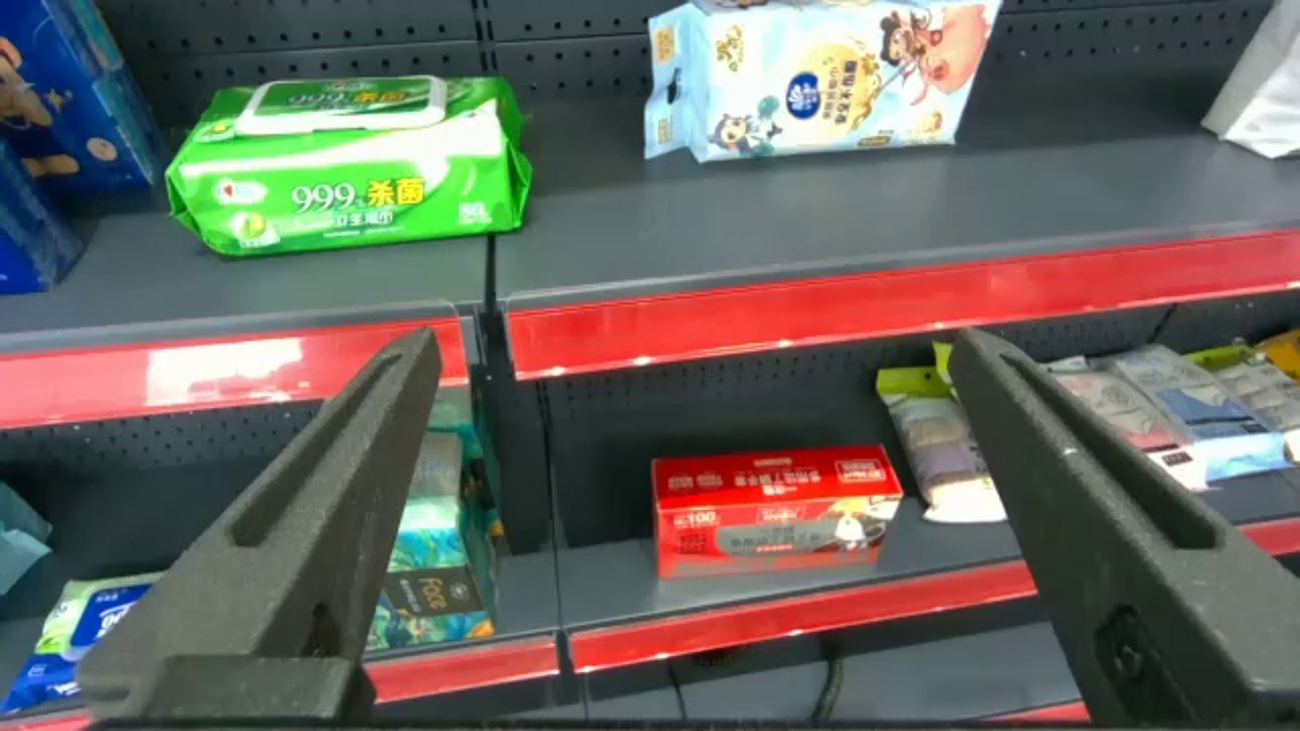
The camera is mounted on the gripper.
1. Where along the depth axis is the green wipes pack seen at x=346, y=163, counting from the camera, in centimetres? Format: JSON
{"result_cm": 38.7}
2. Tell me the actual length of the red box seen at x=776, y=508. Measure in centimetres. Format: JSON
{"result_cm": 23.6}
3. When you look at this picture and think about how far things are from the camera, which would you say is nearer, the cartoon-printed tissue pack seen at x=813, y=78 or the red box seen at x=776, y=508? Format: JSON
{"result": "cartoon-printed tissue pack"}
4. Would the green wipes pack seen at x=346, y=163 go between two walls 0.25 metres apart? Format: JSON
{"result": true}
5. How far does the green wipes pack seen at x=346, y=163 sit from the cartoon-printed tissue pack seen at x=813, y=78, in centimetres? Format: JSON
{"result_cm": 31.3}
